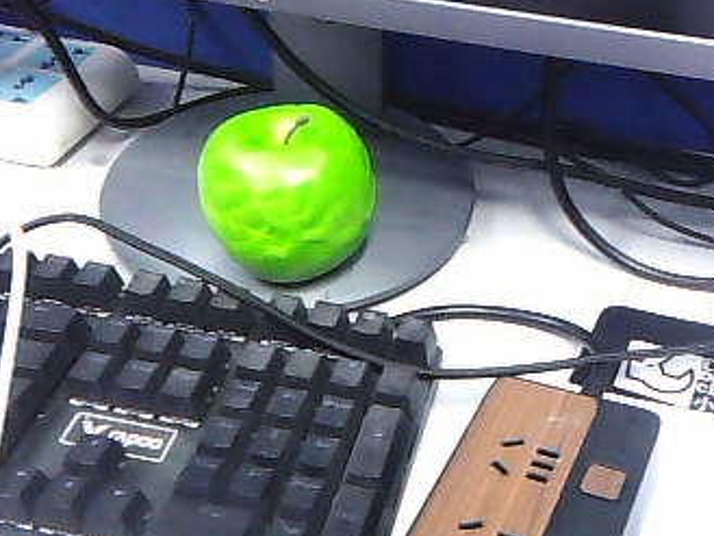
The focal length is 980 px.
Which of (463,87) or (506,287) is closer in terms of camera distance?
(506,287)

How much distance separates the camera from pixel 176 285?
0.43 m

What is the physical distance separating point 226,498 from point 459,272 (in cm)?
19.3

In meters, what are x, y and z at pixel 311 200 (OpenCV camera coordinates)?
(-0.019, -0.029, 0.428)

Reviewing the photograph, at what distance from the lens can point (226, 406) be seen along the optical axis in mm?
376

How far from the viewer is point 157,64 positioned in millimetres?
661

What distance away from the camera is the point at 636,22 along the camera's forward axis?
38.1 centimetres

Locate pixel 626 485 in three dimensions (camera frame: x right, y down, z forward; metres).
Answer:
(0.096, 0.077, 0.344)

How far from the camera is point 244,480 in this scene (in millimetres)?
350

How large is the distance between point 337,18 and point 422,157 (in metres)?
0.14

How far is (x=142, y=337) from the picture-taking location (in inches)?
15.93

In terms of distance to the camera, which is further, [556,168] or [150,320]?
[556,168]

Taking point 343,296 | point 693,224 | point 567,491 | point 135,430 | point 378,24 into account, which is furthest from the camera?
point 693,224

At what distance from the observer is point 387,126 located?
0.52 metres

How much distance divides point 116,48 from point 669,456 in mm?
410

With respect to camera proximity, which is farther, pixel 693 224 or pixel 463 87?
pixel 463 87

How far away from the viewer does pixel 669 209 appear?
0.53 m

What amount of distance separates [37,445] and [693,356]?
281mm

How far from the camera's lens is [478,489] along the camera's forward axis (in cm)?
34.9

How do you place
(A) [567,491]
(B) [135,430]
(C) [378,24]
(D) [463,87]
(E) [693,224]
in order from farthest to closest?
1. (D) [463,87]
2. (E) [693,224]
3. (C) [378,24]
4. (B) [135,430]
5. (A) [567,491]

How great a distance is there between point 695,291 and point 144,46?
0.37 meters

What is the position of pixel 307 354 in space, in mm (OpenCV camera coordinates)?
(-20, 35, 393)

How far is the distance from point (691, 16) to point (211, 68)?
1.160ft
